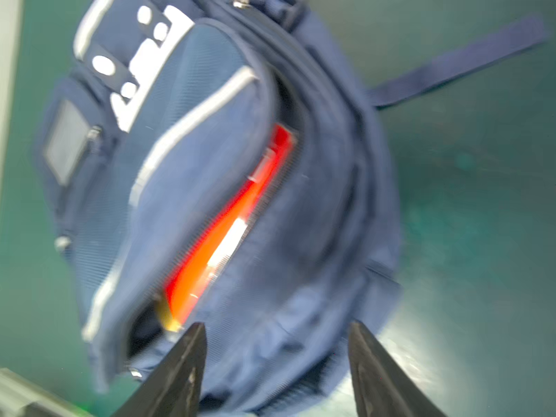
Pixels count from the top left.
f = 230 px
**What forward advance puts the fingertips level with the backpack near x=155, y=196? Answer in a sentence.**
Depth-wise, along the approach, the backpack near x=155, y=196 lies in front of the fingers by 6.9 cm.

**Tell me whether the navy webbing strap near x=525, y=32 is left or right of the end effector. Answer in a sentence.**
Relative to my fingers, the navy webbing strap near x=525, y=32 is on my right.

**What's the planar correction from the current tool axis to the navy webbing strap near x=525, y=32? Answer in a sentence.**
The in-plane displacement from the gripper axis to the navy webbing strap near x=525, y=32 amounts to 21.9 cm to the right and 12.3 cm up.

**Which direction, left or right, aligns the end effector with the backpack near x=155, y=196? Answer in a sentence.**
To line up with the backpack near x=155, y=196, the gripper must shift left.

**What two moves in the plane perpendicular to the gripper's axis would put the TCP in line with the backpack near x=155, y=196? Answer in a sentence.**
The sideways and vertical offset from the gripper's axis to the backpack near x=155, y=196 is 6.9 cm to the left and 2.9 cm up.

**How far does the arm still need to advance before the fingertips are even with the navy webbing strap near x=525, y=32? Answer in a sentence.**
The gripper's remaining advance to be level with the navy webbing strap near x=525, y=32 is 17.7 cm.

